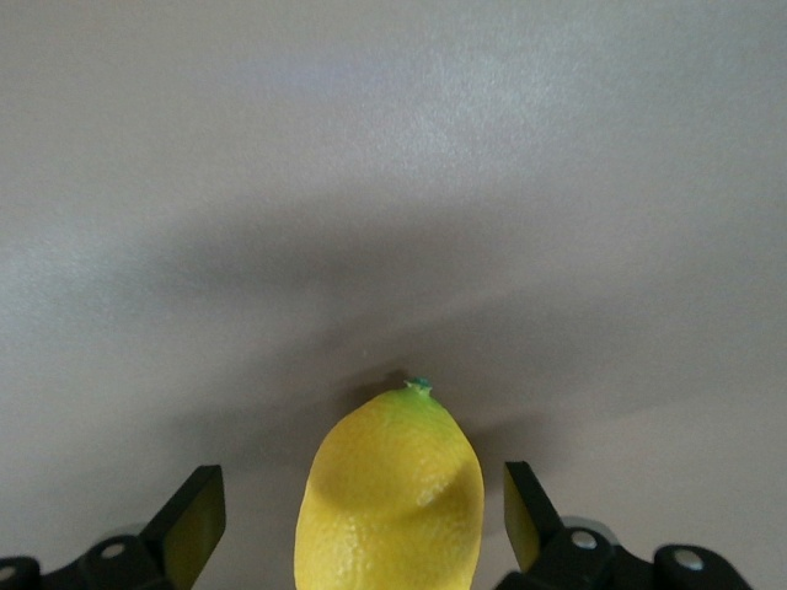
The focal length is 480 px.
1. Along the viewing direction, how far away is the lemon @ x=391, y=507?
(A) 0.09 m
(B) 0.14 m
B
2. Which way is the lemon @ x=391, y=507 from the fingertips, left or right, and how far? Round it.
right 0.01 m
